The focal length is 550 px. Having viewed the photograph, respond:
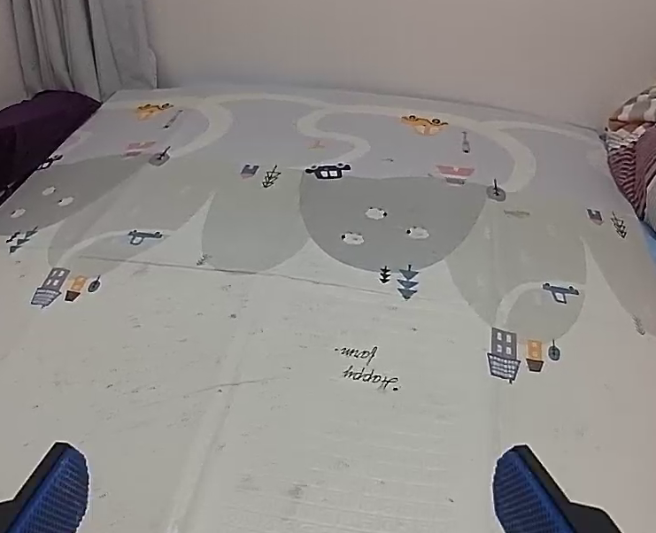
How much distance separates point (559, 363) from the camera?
80.8 cm

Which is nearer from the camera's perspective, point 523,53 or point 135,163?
point 135,163

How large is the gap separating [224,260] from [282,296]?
0.480 feet

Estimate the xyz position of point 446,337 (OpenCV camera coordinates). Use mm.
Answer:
(189, 111, 846)

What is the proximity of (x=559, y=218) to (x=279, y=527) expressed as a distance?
86.5cm

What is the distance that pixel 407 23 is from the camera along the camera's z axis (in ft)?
4.725

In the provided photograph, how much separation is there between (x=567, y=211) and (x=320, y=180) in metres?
0.561

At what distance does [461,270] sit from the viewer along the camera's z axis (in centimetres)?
97.0

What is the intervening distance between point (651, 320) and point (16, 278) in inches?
48.07

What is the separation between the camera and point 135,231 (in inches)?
41.84

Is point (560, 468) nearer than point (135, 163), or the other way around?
point (560, 468)

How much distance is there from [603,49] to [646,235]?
1.935 feet

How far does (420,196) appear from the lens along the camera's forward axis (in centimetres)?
115.5

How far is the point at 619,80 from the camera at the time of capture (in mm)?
1343

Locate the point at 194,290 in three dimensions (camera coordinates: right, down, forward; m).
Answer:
(-0.231, 0.041, 0.925)

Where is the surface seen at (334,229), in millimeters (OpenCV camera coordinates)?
(12, -71, 1056)

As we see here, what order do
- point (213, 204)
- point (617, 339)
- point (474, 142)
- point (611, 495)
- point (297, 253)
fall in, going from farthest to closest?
1. point (474, 142)
2. point (213, 204)
3. point (297, 253)
4. point (617, 339)
5. point (611, 495)

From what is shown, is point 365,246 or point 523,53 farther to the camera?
point 523,53

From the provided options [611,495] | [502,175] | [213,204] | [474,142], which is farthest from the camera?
[474,142]

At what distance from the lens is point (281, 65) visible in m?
1.597

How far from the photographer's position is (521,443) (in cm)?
70.5

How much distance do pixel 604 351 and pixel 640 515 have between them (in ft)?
0.979

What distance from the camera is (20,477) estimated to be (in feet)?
2.112
